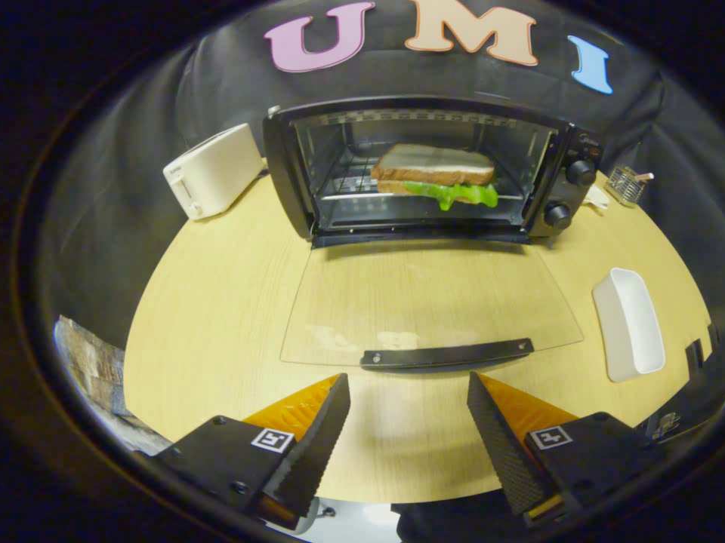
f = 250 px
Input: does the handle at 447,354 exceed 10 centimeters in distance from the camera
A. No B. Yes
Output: B
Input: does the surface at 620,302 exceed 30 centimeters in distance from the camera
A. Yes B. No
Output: B
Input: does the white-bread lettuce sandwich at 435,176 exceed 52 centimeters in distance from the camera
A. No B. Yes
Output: A
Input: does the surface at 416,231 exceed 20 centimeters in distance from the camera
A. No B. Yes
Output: B
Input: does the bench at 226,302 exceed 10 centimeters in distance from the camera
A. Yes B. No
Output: A
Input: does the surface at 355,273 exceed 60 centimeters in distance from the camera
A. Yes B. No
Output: B
